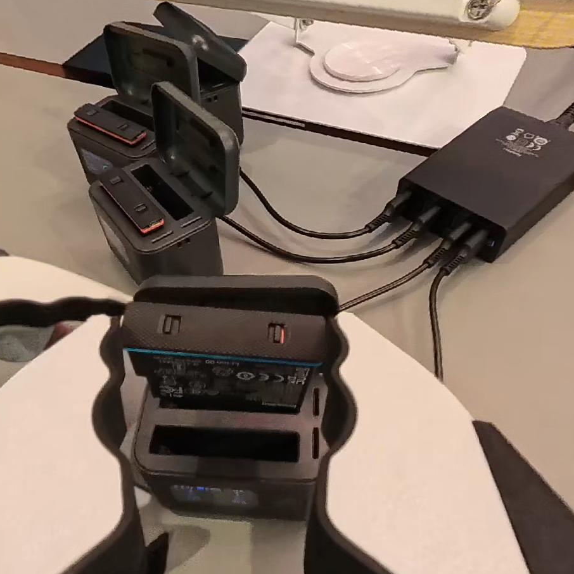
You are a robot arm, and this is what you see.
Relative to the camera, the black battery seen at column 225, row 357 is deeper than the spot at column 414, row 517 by 6.4 centimeters.
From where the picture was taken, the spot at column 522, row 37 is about 29.5 centimeters away.
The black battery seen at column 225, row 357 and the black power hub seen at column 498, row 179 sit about 24.0 centimeters from each other.
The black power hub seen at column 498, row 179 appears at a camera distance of 32.0 centimeters.
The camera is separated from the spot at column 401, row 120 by 40.8 centimeters.
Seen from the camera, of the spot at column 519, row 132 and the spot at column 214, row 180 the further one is the spot at column 519, row 132.
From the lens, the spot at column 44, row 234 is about 33.7 centimeters away.
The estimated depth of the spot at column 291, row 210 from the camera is 34.8 centimeters.
